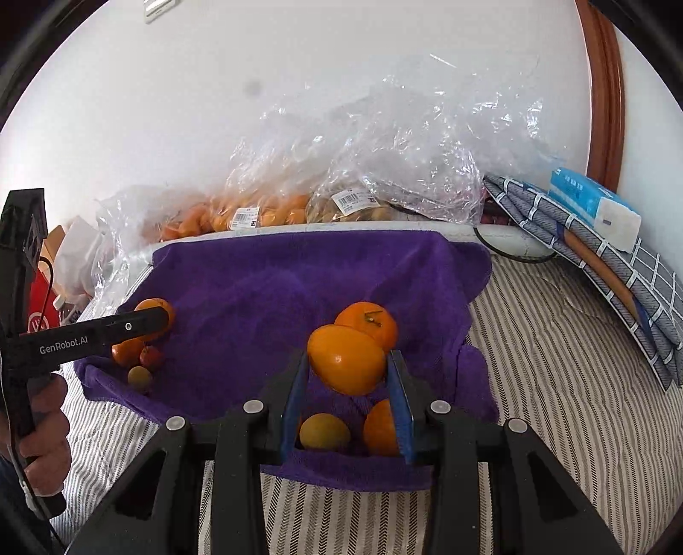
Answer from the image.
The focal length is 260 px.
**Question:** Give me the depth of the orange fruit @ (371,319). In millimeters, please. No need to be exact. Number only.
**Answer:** 160

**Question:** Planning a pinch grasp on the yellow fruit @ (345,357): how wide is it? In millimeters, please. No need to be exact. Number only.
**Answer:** 38

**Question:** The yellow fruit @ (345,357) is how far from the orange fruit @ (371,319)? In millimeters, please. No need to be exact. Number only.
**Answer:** 51

